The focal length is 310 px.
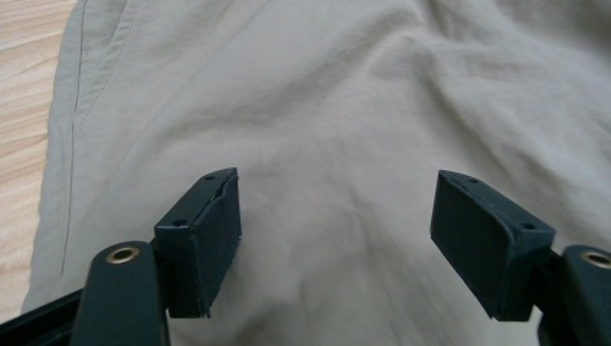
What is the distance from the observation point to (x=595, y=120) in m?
0.17

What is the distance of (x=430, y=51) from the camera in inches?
7.38

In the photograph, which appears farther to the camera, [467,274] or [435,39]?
[435,39]

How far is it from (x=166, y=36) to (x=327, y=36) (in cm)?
9.5

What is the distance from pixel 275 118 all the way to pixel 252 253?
68 millimetres

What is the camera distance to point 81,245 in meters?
0.12

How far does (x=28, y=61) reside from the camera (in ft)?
0.55

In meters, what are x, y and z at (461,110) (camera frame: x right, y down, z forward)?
(0.084, -0.034, 0.167)

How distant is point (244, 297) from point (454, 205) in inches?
3.24

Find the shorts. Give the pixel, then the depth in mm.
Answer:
(339,108), 164 mm

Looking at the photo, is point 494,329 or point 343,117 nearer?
point 494,329

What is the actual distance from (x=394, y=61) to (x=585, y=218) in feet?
0.40

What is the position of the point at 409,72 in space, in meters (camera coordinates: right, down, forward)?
(0.060, -0.057, 0.178)

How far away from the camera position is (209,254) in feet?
0.24

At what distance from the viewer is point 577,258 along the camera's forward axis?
62mm

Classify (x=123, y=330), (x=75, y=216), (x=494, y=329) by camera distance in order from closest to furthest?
(x=123, y=330) < (x=494, y=329) < (x=75, y=216)

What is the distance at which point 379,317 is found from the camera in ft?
0.39

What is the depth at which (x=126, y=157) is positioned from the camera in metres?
0.14
